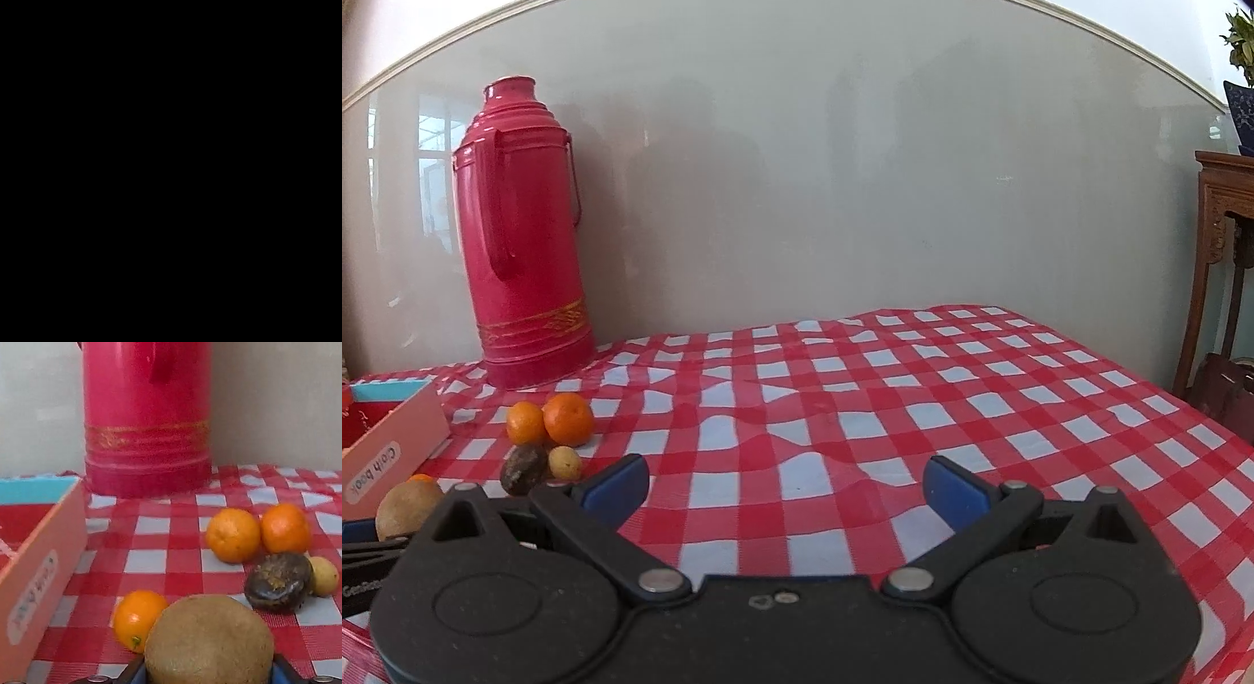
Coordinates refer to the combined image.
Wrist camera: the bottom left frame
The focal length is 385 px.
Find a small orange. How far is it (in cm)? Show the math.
Position in the image: (139, 621)
Edges: (121, 644), (150, 590)
Size in pixels = √((150 − 121)² + (644 − 590)²) = 61 px
Actual size ≈ 2.9 cm
Distance from the camera = focal length × actual size ÷ size in pixels = 385 × 2.9 ÷ 61 = 18.3 cm
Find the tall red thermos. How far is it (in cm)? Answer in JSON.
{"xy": [146, 354], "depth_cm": 29.4}
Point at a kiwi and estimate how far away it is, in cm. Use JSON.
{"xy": [209, 656], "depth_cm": 11.9}
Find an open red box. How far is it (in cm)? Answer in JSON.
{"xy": [6, 585], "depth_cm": 14.1}
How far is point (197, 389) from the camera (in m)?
0.340
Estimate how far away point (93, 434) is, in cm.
34.7
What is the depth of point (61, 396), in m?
0.432
